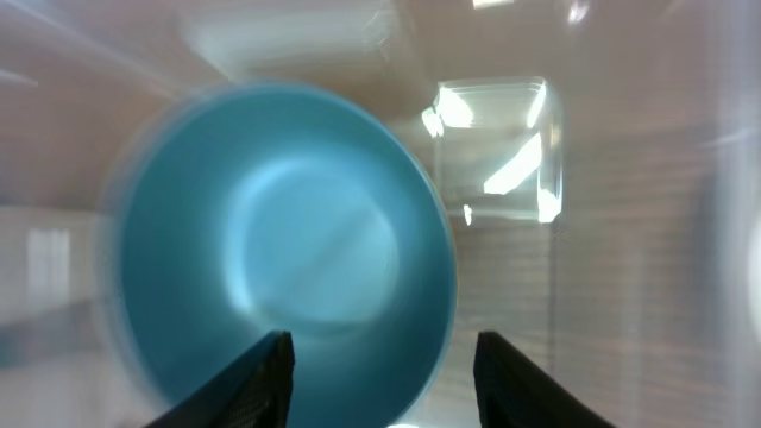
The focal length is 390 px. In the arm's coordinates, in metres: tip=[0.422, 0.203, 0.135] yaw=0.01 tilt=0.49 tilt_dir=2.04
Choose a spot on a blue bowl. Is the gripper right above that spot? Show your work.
Blue bowl: pixel (283, 230)
Going straight down, the gripper lands at: (420, 288)
Gap right in the picture ≈ -0.079 m
Gap up in the picture ≈ 0.025 m
Picture right, in the arm's axes = (cos(yaw), sin(yaw)) = (cos(0.01), sin(0.01)) = (1.000, 0.010)
Picture up, in the arm's axes = (-sin(yaw), cos(yaw)) = (-0.010, 1.000)
Move = gap right × picture right + gap up × picture up = -0.079 × (1.000, 0.010) + 0.025 × (-0.010, 1.000) = (-0.079, 0.024) m
Target = tip + move = (0.422, 0.203) + (-0.079, 0.024) = (0.343, 0.227) m
Length of the move = √((-0.079)² + 0.024²) = 0.083 m
Lined up (within 0.02 m)? 0.083 ≥ 0.02, so no
